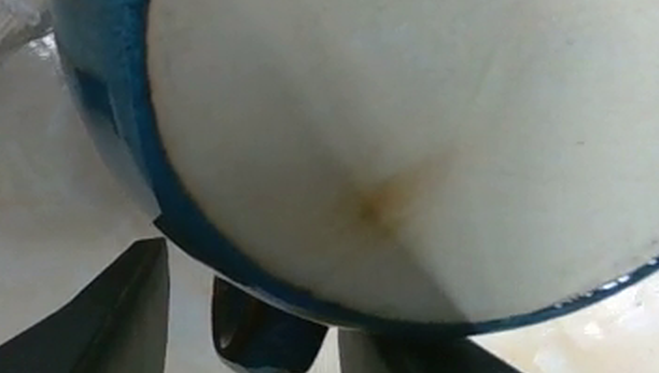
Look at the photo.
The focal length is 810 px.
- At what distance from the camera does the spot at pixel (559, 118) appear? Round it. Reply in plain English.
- 8 centimeters, roughly.
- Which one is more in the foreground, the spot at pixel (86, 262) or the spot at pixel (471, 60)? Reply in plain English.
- Should be the spot at pixel (471, 60).
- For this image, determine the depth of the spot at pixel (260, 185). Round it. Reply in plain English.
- It's about 8 centimeters away.
